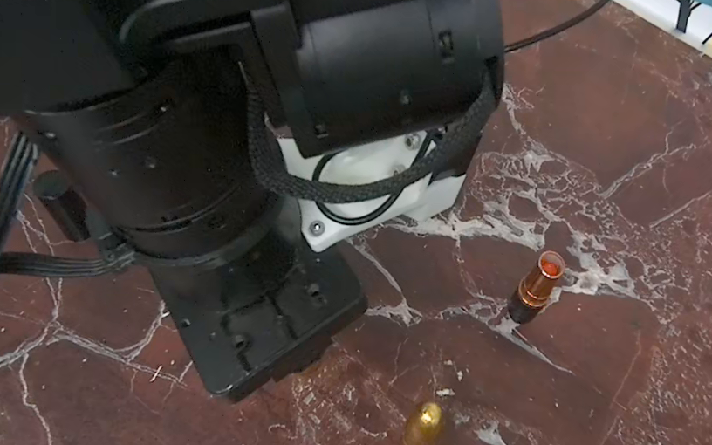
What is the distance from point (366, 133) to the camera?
6.34 inches

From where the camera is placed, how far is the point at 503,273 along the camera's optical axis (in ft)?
1.310

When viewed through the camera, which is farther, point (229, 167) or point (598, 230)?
point (598, 230)

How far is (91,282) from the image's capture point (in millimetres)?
387

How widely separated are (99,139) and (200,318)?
93mm

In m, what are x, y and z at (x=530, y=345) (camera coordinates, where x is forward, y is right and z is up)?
(0.374, 0.116, -0.075)

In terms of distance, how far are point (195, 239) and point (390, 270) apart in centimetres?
21.8

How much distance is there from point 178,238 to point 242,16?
7.8 cm

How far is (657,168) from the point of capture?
44.8cm

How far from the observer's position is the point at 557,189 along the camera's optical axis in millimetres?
436

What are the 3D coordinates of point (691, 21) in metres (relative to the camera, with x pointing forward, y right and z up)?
(0.545, 0.330, 0.184)

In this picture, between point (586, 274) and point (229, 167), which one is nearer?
point (229, 167)

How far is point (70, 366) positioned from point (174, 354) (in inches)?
2.26

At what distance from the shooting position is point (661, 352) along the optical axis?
1.227 ft

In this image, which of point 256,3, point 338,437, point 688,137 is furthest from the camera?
point 688,137

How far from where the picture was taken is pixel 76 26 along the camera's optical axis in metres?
0.113

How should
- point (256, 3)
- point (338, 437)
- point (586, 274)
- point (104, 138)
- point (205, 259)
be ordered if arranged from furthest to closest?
point (586, 274) > point (338, 437) > point (205, 259) > point (104, 138) > point (256, 3)

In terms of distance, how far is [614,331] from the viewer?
14.99 inches

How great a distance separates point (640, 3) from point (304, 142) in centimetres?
53.7

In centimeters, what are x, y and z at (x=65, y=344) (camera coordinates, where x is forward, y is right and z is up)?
(36.9, -16.8, -6.7)

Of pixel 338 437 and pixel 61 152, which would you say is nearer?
pixel 61 152

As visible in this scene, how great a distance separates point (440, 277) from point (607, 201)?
14.8 centimetres

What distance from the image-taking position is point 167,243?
0.193 meters
